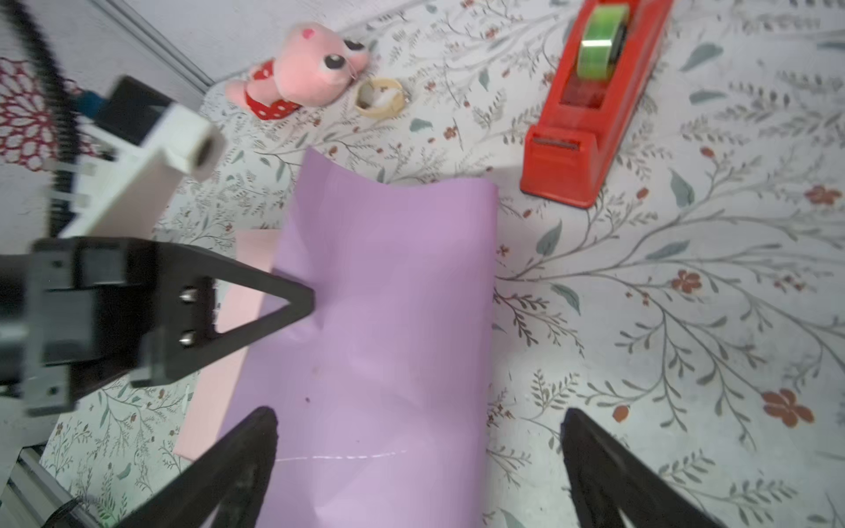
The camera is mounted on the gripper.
| end effector line-up move for the red tape dispenser @ (611, 50) | 0.13 m right / 0.12 m up |
| the paper @ (371, 378) sideways distance from gripper | 0.03 m left |
| the paper @ (371, 378) ahead of fingertips along the tool axis | 0.07 m |
